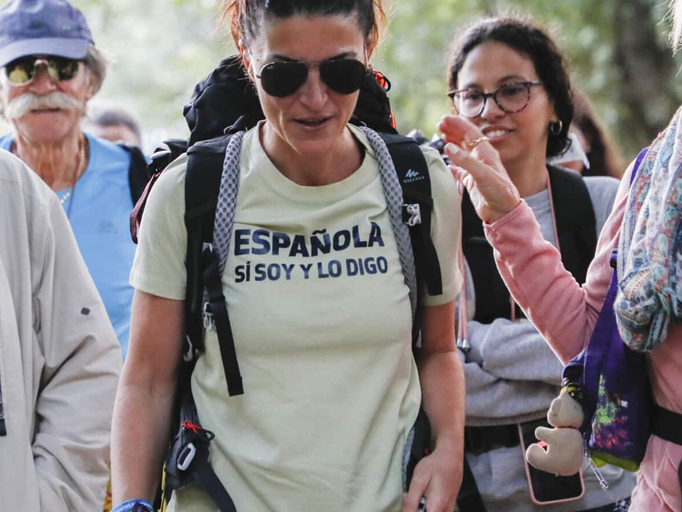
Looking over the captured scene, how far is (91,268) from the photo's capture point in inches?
384

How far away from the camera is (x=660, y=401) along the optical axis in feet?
20.8

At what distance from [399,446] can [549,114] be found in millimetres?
3451

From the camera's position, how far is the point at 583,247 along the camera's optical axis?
28.2ft

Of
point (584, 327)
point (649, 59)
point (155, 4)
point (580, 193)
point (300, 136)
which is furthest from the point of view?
point (155, 4)

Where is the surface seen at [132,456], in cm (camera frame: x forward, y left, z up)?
(591, 45, -43)

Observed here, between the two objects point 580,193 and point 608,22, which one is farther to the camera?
point 608,22

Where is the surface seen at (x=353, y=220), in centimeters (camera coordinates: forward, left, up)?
(590, -3, 8)

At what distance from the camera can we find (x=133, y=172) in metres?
10.3

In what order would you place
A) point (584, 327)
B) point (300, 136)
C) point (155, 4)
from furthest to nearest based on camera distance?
point (155, 4) > point (584, 327) > point (300, 136)

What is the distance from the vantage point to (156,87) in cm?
5616

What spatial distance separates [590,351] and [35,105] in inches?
170

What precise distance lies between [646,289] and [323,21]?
3.19 ft

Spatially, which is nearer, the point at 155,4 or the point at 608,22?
the point at 608,22

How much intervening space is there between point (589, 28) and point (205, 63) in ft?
93.3

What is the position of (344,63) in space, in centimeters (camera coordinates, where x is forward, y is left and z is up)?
(563, -1, 39)

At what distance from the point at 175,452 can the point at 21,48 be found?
5.07m

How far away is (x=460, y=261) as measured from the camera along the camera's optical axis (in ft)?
27.1

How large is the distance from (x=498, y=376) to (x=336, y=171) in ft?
7.56

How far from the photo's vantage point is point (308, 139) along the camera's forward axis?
572 centimetres

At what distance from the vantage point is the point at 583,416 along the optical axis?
657 centimetres

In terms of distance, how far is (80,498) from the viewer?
280 inches

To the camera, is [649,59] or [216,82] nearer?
[216,82]
